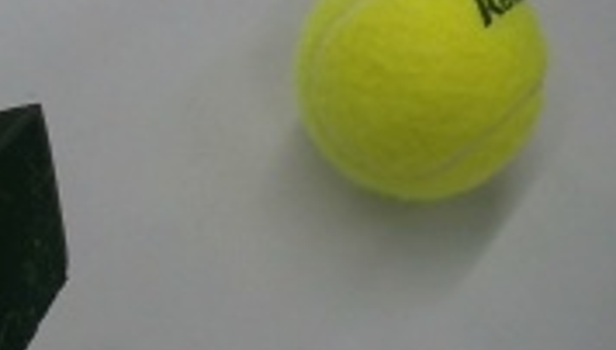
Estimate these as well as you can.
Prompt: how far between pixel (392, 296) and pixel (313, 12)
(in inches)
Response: 3.1

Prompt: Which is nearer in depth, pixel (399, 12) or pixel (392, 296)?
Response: pixel (399, 12)

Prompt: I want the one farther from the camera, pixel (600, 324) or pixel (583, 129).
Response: pixel (583, 129)

